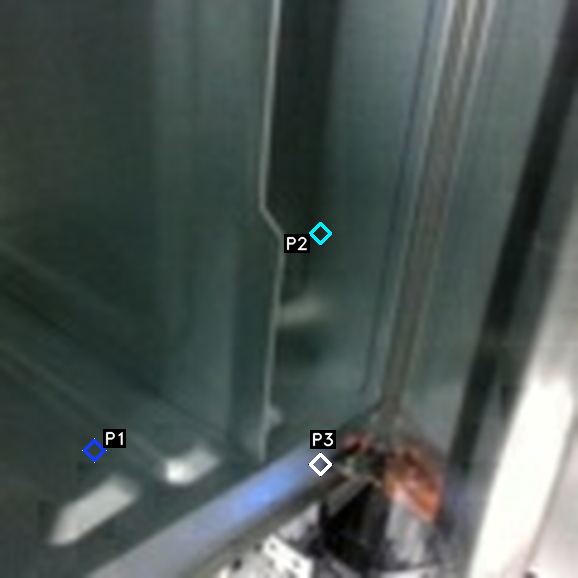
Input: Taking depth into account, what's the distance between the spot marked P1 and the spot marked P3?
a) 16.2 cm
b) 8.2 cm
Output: b) 8.2 cm
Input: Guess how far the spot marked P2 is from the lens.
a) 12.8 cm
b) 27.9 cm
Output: b) 27.9 cm
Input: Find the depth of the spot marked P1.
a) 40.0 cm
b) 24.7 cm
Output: b) 24.7 cm
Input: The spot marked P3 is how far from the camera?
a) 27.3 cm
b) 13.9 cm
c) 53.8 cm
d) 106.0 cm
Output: a) 27.3 cm
